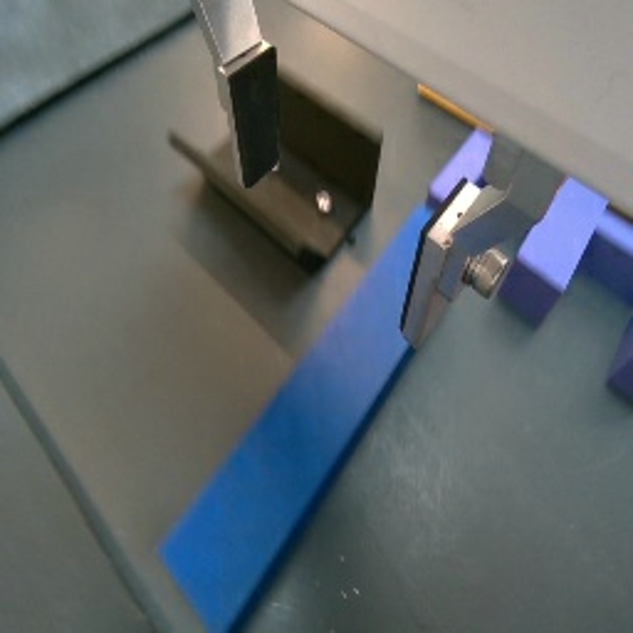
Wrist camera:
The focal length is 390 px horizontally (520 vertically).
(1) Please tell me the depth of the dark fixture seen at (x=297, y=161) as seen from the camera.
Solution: 299 millimeters.
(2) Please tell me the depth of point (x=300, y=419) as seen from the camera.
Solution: 178 millimeters.
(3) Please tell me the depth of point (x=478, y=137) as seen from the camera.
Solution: 278 millimeters.
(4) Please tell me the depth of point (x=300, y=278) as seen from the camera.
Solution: 259 millimeters.
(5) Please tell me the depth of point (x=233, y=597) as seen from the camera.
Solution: 147 millimeters.
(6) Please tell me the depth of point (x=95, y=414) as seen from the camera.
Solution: 216 millimeters.
